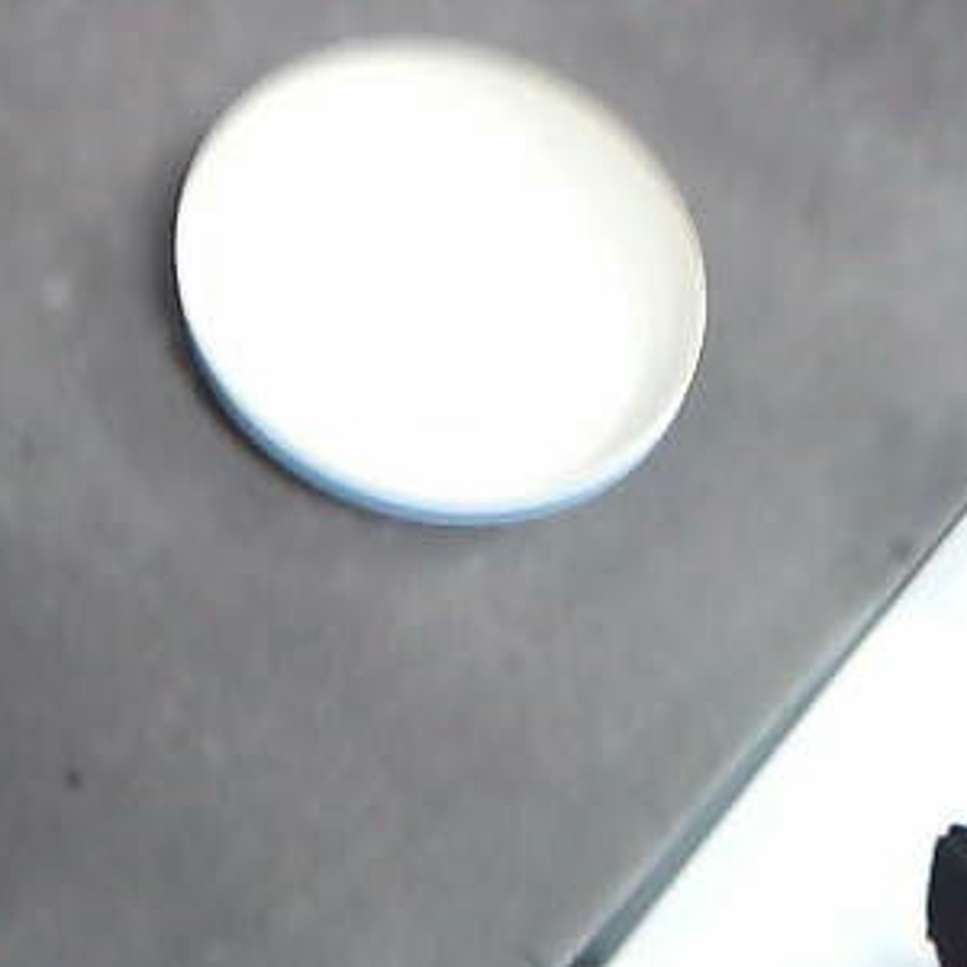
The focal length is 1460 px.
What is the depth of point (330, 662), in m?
0.501
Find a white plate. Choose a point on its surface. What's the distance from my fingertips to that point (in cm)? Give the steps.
Where the fingertips would meet: pixel (407, 875), depth ≈ 12.3 cm
White plate: pixel (446, 294), depth ≈ 57.5 cm
Ahead = object depth - fingertip depth = 57.5 - 12.3 = 45.2 cm
Right of the fingertips ≈ 1.9 cm
Down from the fingertips ≈ -12.0 cm
Total distance = √(ahead² + right² + down²) = √(45.2² + 1.9² + (-12.0)²) = 46.8 cm
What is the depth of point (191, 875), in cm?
46.1
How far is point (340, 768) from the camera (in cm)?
48.5
